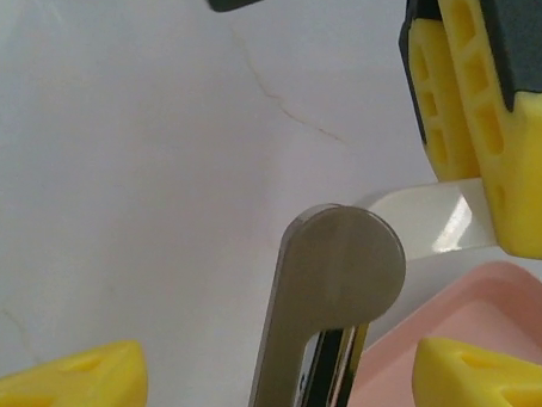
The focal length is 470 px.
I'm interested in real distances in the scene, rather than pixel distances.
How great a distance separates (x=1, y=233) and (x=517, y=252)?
0.36 m

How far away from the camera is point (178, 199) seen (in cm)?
35.3

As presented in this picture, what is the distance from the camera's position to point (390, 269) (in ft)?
0.30

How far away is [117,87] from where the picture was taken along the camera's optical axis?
0.43 metres

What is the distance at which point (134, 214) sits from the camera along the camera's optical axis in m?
0.35

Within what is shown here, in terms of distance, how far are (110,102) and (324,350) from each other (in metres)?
0.37

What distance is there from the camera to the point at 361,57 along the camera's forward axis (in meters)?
0.42

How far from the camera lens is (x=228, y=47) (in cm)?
44.2

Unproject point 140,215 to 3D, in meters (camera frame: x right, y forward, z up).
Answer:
(-0.097, 0.349, -0.009)

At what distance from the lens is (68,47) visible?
1.525ft

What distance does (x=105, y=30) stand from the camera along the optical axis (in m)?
0.47

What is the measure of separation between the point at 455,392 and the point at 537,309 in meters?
0.22

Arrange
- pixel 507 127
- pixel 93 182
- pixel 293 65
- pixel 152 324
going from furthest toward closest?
pixel 293 65, pixel 93 182, pixel 152 324, pixel 507 127

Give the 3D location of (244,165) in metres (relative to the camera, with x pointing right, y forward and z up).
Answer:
(-0.021, 0.365, 0.030)

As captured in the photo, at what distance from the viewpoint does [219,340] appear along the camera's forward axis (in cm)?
29.3

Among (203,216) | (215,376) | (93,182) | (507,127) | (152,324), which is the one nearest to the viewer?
(507,127)

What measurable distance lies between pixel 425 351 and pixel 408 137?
29.9 centimetres

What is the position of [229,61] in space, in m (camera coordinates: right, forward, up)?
(-0.038, 0.432, 0.132)

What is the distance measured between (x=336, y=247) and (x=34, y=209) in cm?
33.2

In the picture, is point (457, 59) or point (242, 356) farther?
point (242, 356)

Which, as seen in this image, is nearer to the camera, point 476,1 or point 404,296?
point 476,1

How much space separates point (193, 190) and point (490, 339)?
22.1cm

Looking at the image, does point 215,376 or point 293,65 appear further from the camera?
point 293,65
